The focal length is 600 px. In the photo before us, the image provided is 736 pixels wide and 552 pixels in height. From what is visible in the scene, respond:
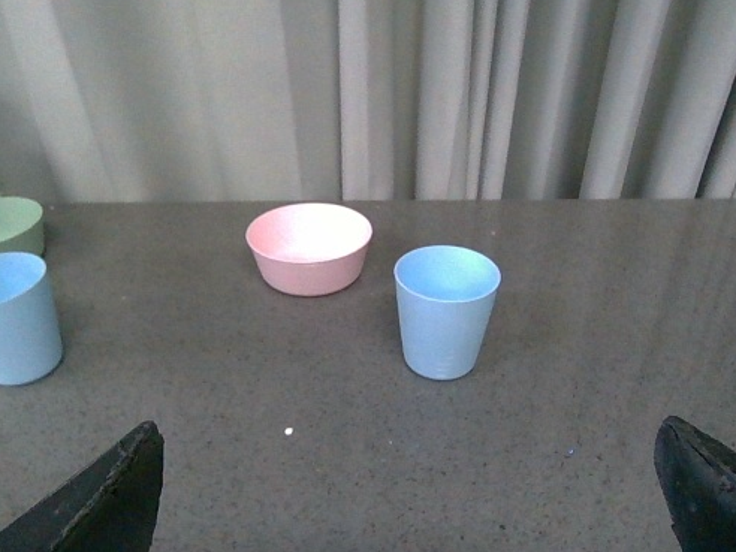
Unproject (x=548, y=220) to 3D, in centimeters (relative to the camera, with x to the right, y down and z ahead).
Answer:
(21.3, -6.5, 71.0)

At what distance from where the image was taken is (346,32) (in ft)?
2.06

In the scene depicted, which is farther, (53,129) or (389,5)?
(53,129)

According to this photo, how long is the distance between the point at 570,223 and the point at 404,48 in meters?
0.28

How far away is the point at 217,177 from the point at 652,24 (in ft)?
1.69

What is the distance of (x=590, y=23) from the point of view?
25.91 inches

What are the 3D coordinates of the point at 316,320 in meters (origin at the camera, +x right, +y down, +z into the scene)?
(-0.046, 0.040, 0.527)

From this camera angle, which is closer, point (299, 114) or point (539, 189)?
point (299, 114)

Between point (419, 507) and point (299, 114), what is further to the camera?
point (299, 114)

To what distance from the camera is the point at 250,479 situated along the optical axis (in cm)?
37.5

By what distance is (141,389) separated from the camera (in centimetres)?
44.7

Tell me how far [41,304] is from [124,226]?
0.27 metres

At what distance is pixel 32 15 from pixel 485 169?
52.3 cm

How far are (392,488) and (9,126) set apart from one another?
642 mm

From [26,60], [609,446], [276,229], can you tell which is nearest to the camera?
[609,446]

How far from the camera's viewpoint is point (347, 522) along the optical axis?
1.141 ft

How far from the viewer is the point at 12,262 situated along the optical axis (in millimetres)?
461

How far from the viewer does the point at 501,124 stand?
0.69m

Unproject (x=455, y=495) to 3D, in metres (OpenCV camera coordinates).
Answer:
(0.054, 0.137, 0.366)

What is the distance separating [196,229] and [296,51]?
0.23 m

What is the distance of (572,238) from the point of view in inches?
26.30

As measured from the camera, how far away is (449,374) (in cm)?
45.7

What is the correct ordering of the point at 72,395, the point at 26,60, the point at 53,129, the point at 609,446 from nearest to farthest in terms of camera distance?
1. the point at 609,446
2. the point at 72,395
3. the point at 26,60
4. the point at 53,129
